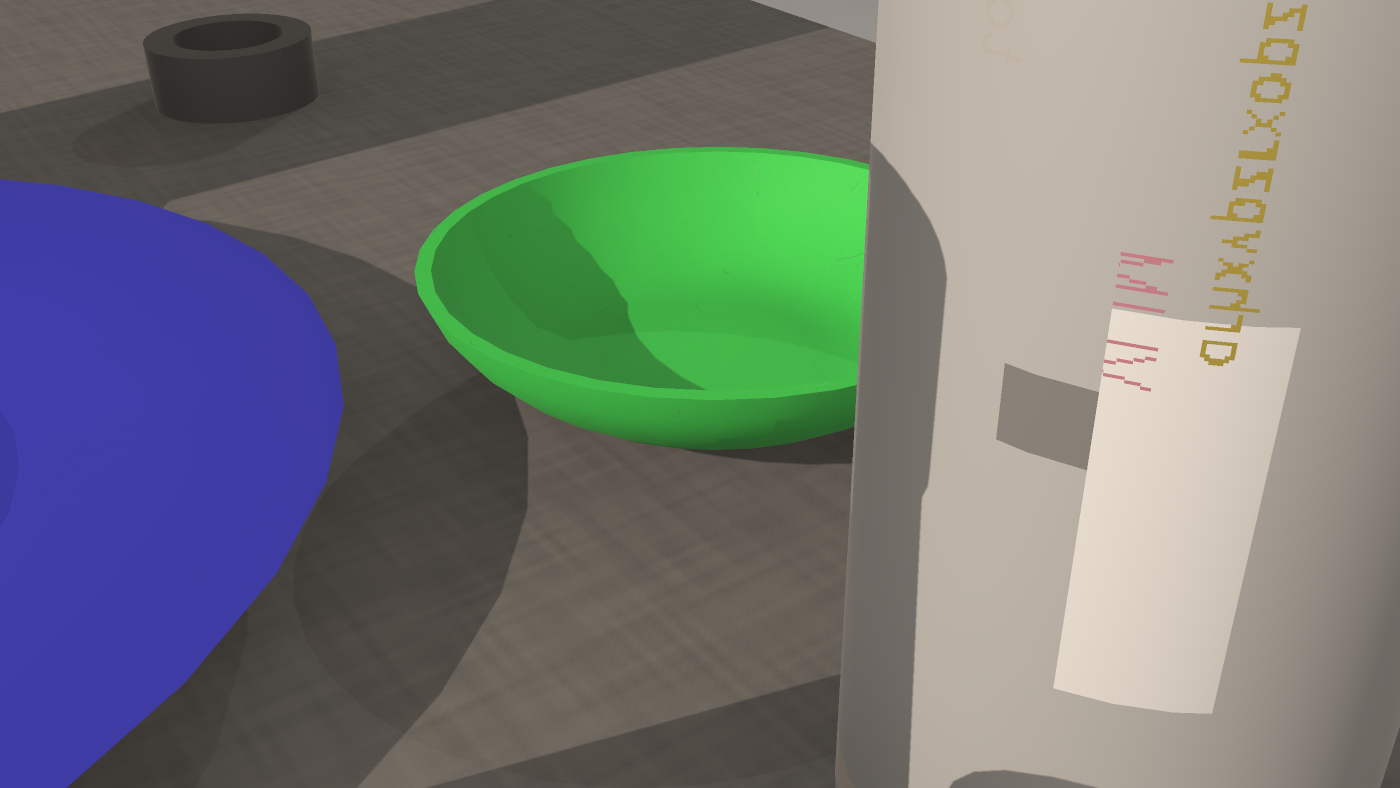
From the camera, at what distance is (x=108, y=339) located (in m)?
0.273

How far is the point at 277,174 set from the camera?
0.376 meters

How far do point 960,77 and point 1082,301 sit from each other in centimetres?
2.0

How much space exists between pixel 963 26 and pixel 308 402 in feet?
0.511

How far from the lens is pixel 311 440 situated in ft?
0.745

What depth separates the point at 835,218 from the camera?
1.011 ft

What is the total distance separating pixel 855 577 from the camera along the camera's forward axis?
154 millimetres

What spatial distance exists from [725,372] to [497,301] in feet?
0.158

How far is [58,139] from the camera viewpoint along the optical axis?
15.78 inches

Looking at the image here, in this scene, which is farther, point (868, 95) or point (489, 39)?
point (489, 39)

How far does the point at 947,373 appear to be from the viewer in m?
0.126

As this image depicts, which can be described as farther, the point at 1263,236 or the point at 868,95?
the point at 868,95

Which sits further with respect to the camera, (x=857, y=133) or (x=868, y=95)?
(x=868, y=95)

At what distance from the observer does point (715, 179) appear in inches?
12.43

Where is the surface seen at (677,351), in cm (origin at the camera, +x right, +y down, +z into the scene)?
(-0.4, -0.8, 28.1)

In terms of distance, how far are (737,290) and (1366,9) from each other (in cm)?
21.1

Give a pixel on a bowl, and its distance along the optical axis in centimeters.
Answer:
[664,293], 30.4 centimeters

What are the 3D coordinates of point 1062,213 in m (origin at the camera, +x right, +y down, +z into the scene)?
(0.028, -0.014, 0.111)
